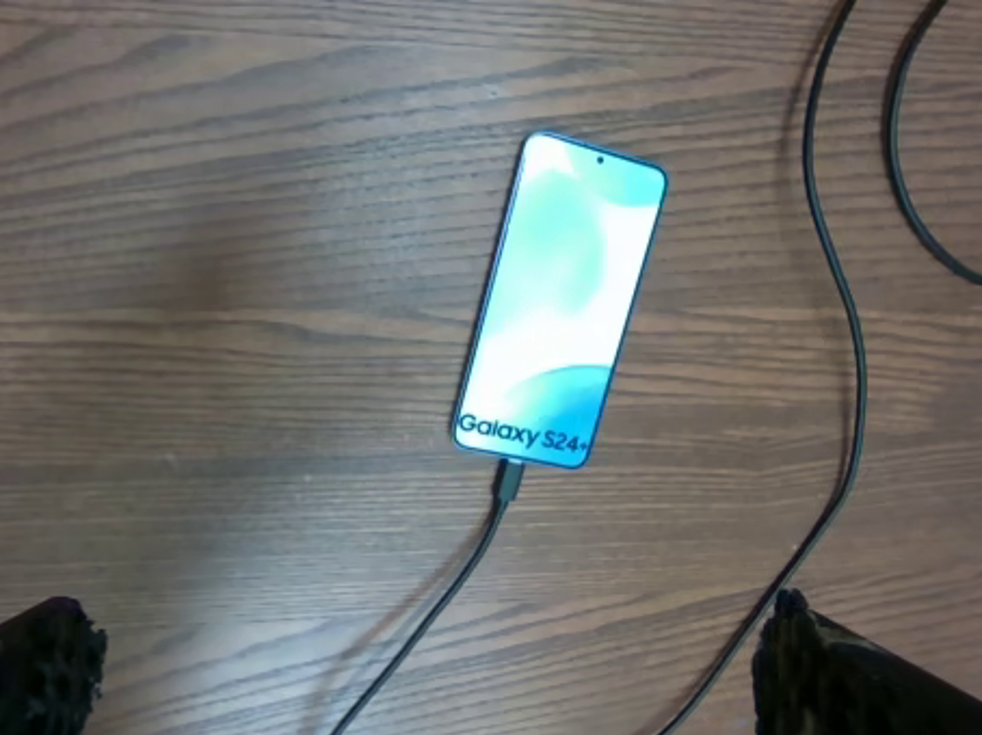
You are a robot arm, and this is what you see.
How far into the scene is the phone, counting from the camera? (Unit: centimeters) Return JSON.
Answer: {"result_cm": 34.0}
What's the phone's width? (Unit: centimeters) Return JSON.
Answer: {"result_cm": 7.4}
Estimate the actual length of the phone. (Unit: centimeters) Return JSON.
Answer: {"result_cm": 15.8}
